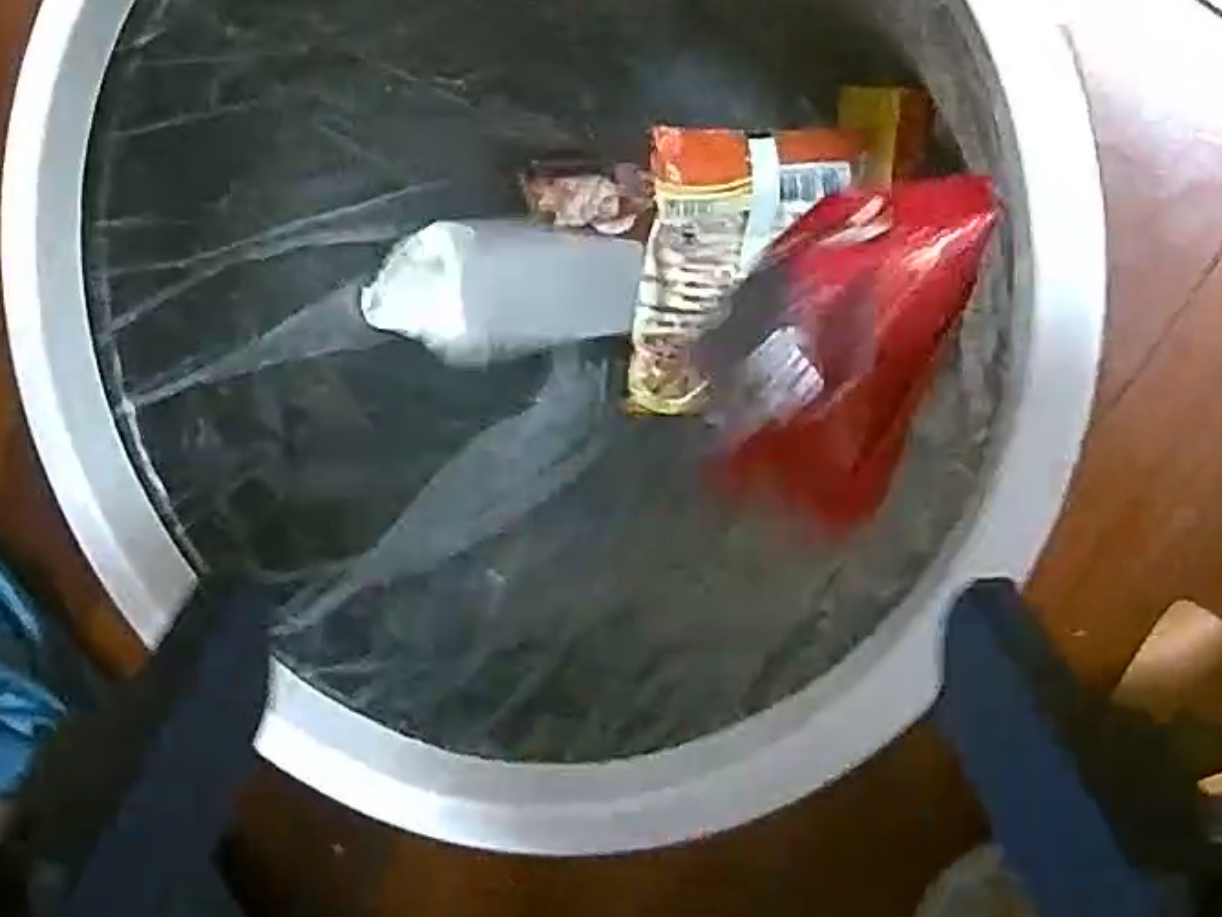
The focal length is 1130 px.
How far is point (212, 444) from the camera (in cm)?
27.5
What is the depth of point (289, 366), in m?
0.310
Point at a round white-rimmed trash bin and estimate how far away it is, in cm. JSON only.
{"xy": [63, 227], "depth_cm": 24.4}
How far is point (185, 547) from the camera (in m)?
0.252
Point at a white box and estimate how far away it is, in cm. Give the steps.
Location: (503, 291)
Edge pixels: (501, 220), (501, 360)
Size in the image = 360 - 220 = 140 px
Real size ≈ 4.3 cm
Distance from the camera = focal length · real size / size in the image = 1130 · 4.3 / 140 = 34.7 cm
